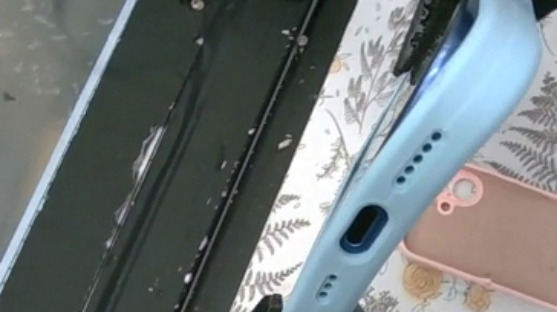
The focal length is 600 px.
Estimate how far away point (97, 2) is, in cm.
44.8
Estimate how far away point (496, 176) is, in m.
0.41
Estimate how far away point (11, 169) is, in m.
0.43
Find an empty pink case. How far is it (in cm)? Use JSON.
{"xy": [521, 237], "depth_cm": 41.1}
